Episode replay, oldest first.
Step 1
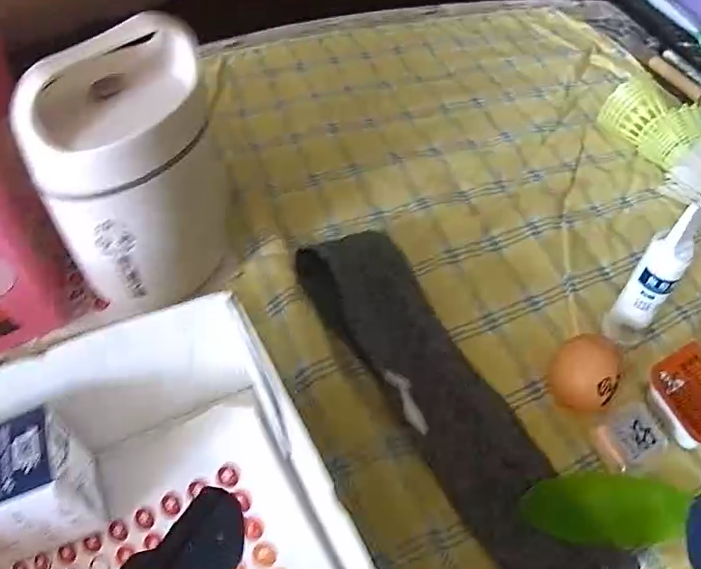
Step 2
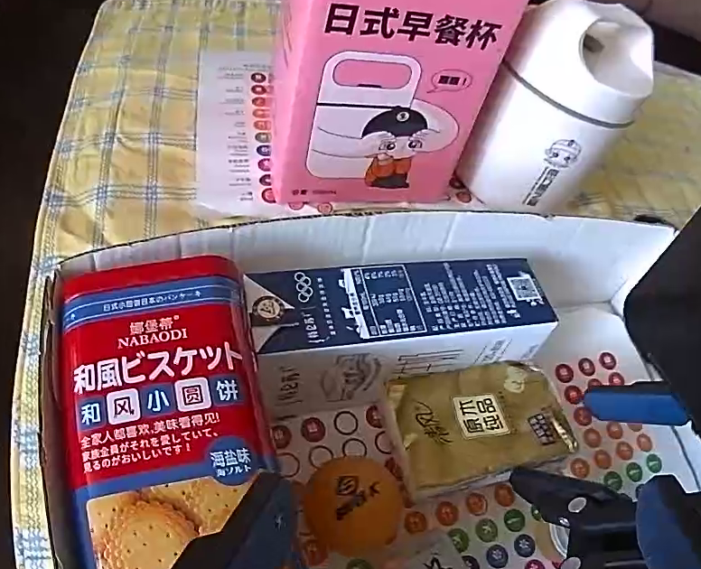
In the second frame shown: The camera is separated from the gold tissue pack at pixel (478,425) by 0.226 metres.
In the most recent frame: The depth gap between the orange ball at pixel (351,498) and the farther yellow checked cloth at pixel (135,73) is 0.169 metres.
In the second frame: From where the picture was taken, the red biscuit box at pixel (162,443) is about 0.153 metres away.
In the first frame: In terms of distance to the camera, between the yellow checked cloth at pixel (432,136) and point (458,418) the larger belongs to the yellow checked cloth at pixel (432,136).
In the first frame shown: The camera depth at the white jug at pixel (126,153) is 0.216 metres.
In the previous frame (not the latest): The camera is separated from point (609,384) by 0.236 metres.
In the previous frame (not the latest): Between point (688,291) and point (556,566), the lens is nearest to point (556,566).
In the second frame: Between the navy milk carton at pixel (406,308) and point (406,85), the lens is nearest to the navy milk carton at pixel (406,308).
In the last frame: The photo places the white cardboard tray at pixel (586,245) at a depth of 0.268 metres.
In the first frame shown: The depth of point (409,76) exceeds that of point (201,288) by 0.134 metres.
